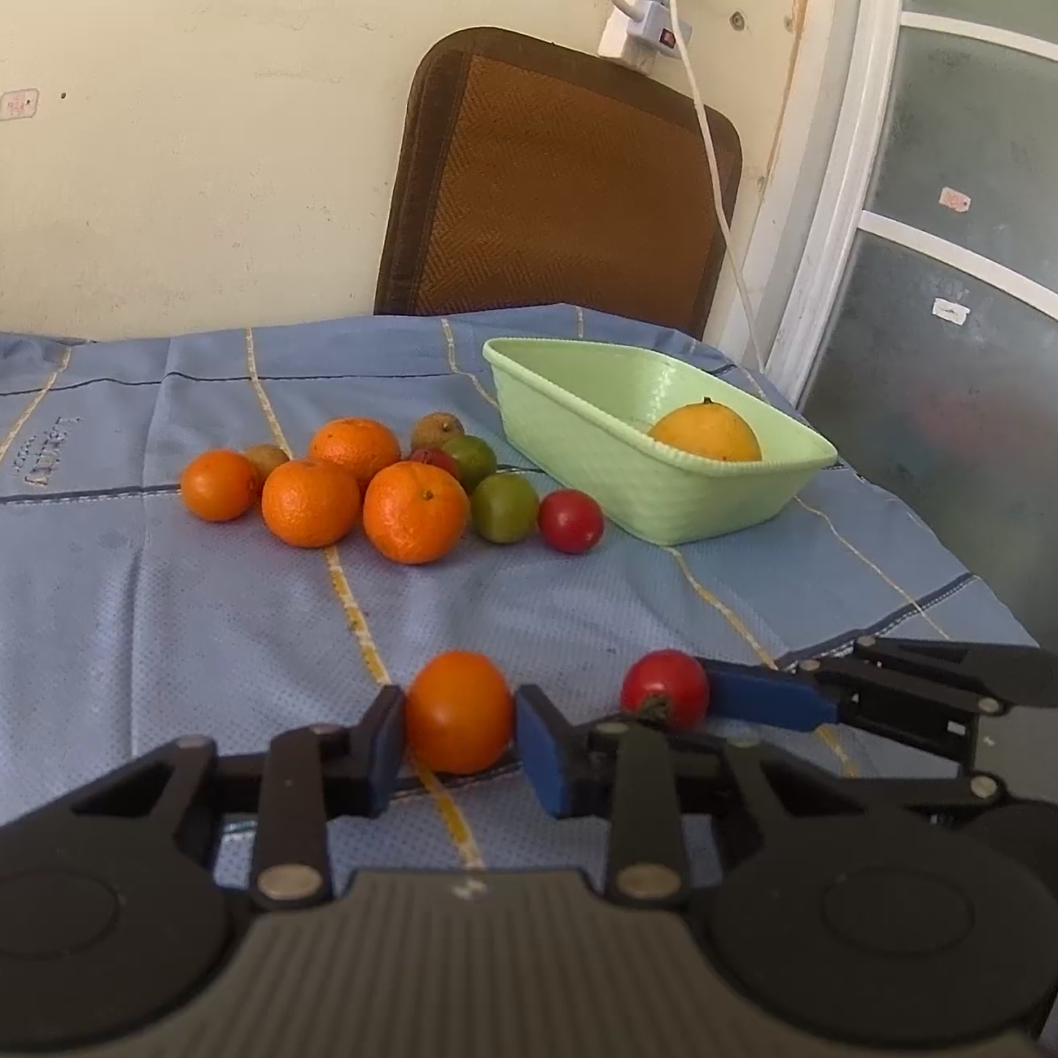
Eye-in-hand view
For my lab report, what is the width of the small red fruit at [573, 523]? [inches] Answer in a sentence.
Measured across, the small red fruit at [573, 523] comes to 1.1 in.
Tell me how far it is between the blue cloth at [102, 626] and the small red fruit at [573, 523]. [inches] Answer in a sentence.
The blue cloth at [102, 626] and the small red fruit at [573, 523] sit about 7.1 in from each other.
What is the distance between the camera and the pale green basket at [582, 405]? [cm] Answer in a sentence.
The distance from the camera to the pale green basket at [582, 405] is 26.1 cm.
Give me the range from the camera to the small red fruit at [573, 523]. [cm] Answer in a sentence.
The range from the camera to the small red fruit at [573, 523] is 24.5 cm.
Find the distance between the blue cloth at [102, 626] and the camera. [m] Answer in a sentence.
The depth of the blue cloth at [102, 626] is 0.169 m.
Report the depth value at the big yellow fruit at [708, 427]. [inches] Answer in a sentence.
The depth of the big yellow fruit at [708, 427] is 10.6 in.
